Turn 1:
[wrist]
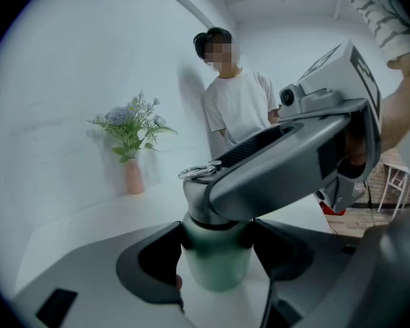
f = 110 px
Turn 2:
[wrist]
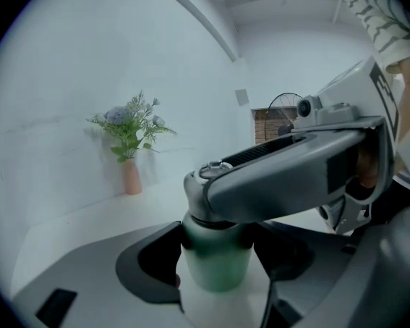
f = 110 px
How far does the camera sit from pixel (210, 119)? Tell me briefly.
It's about 81.5 cm away.
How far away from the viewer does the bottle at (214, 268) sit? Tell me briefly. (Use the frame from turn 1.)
I'd say 8.3 cm.
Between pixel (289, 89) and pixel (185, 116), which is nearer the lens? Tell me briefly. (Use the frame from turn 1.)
pixel (289, 89)
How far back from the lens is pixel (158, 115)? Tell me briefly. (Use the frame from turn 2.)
46.4 cm, roughly.
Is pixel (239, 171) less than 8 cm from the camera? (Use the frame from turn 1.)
Yes
